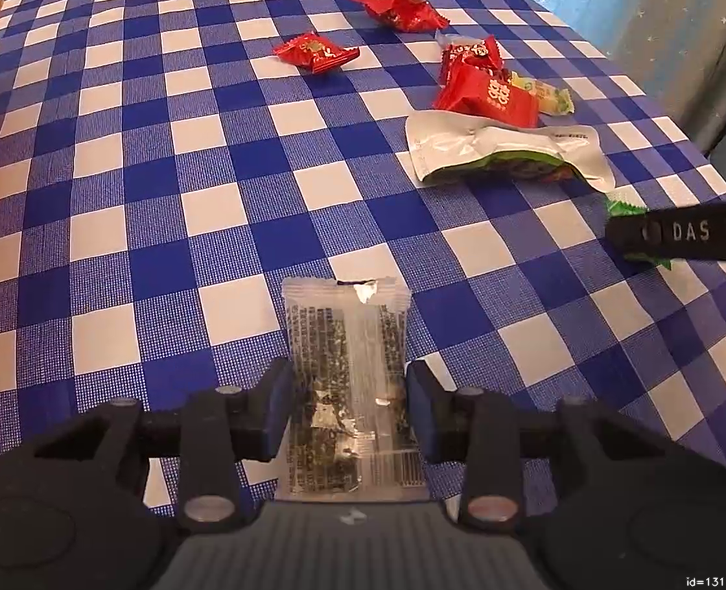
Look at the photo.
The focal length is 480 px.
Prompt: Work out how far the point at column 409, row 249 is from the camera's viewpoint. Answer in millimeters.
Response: 215

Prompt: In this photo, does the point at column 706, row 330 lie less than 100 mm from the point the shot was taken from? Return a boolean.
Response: False

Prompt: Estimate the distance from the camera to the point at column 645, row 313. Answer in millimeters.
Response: 213

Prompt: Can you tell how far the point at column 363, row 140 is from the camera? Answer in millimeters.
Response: 250

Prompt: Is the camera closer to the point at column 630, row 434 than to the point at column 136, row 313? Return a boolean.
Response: True

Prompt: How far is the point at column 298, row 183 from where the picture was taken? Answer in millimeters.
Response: 229

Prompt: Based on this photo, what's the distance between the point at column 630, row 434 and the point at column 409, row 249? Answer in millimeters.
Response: 147

